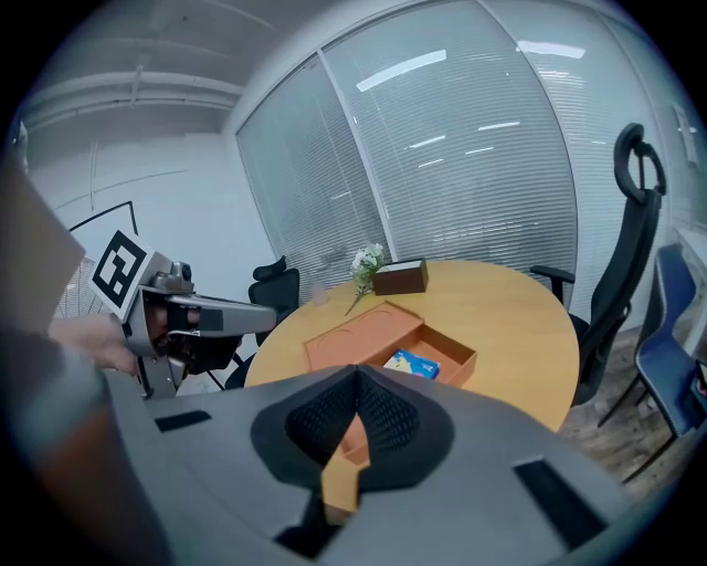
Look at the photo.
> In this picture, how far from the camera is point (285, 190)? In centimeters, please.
115 centimeters.
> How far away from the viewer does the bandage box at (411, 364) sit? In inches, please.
11 inches.
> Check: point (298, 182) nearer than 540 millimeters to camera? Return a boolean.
False
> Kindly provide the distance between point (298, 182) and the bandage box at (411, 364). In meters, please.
1.30 meters.
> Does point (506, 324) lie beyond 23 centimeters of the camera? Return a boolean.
True
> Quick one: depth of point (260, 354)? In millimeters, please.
513 millimeters.
